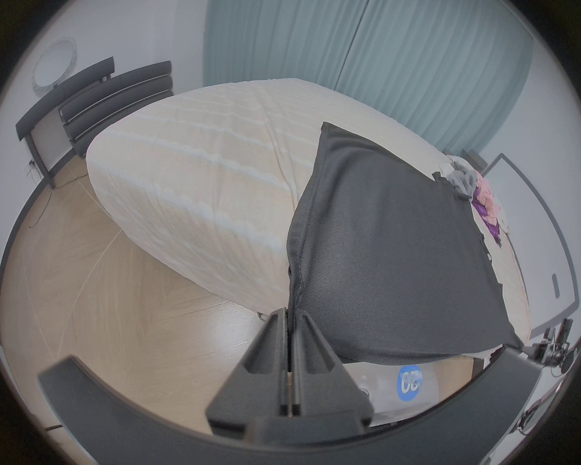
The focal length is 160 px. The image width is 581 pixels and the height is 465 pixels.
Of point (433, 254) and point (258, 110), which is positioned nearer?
point (433, 254)

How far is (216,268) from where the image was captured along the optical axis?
0.759ft

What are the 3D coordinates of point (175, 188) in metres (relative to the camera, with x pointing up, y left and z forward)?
(0.055, 0.144, 0.167)

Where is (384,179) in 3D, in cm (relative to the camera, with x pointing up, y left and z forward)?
(9.6, -17.1, 24.9)

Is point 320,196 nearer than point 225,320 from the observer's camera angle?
Yes

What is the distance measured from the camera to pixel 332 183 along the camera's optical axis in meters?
0.204

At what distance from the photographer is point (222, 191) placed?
0.567 feet

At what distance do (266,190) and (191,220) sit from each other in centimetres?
10.0

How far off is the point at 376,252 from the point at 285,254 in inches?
4.15

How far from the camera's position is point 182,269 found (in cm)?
33.1

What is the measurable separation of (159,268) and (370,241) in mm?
668

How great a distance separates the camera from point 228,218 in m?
0.165

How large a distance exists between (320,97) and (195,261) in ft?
2.702

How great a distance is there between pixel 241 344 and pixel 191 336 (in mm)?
164

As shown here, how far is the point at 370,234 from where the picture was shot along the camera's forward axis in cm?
17.6

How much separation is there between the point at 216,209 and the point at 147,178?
12.4cm

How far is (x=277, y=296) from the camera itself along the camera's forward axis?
226mm

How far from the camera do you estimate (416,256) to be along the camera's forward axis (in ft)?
0.589

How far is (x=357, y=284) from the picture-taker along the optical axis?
0.480 ft

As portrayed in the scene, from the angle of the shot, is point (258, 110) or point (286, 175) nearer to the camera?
point (286, 175)

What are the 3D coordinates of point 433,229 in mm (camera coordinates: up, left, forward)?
(6, -251, 213)

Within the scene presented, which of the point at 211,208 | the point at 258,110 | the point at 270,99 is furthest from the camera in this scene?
the point at 270,99

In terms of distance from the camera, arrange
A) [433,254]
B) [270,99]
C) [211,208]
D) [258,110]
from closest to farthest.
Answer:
[211,208] < [433,254] < [258,110] < [270,99]
